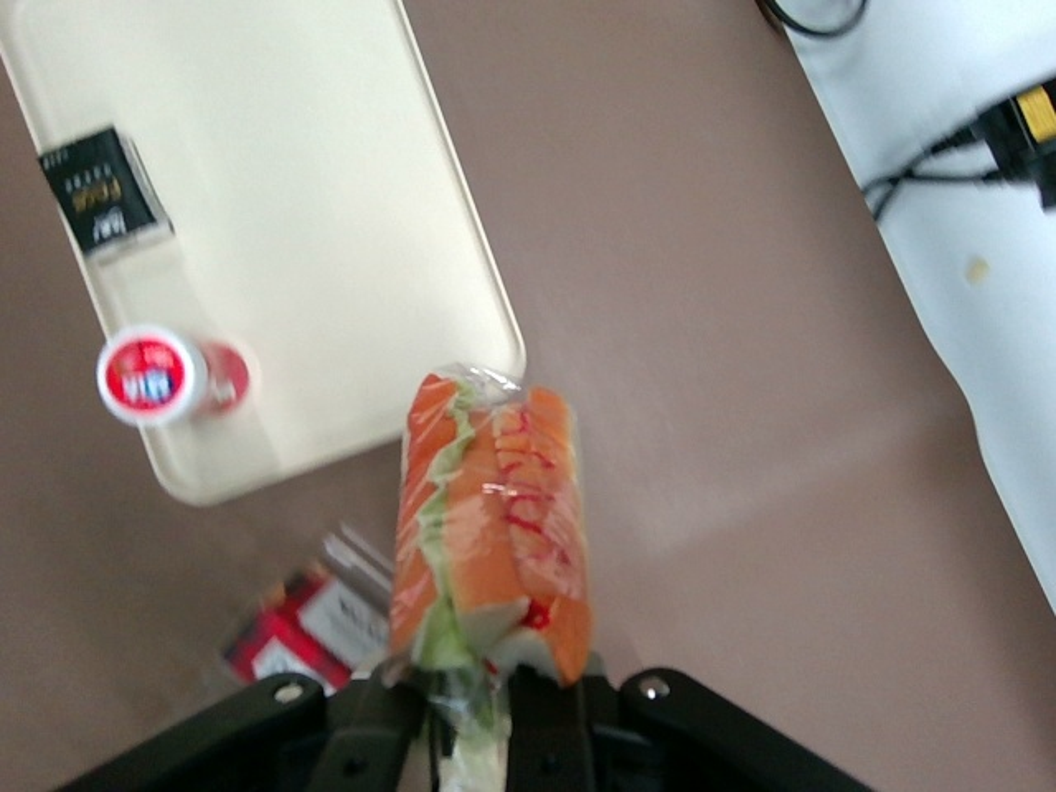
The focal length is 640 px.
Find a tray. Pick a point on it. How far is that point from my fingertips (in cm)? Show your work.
Where the fingertips would meet: pixel (495, 615), depth ≈ 15.5 cm
Tray: pixel (282, 231), depth ≈ 43.9 cm
Ahead = object depth - fingertip depth = 43.9 - 15.5 = 28.4 cm
Right of the fingertips ≈ -16.5 cm
Down from the fingertips ≈ -16.8 cm
Distance = √(ahead² + right² + down²) = √(28.4² + (-16.5)² + (-16.8)²) = 36.9 cm
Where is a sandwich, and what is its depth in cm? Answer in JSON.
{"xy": [489, 520], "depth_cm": 13.1}
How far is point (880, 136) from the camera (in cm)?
46.3
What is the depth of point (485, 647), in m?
0.111
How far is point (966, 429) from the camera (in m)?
0.461
